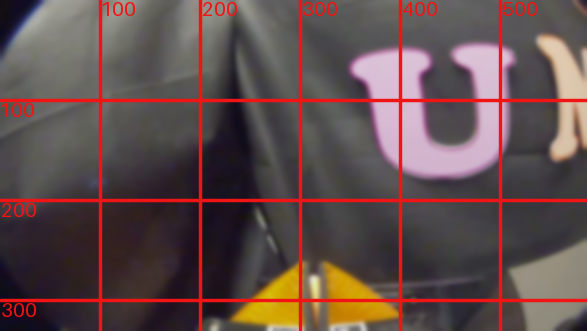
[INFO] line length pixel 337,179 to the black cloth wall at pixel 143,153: 38.0 cm
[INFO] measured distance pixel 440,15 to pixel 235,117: 43.9 cm
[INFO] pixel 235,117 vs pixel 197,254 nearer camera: pixel 197,254
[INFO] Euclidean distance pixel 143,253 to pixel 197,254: 10.4 cm
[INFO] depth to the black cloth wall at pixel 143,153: 26.8 cm
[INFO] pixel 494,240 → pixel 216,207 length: 61.9 cm
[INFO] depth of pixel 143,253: 25.9 cm
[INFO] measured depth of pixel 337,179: 49.2 cm
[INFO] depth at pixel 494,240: 35.6 cm
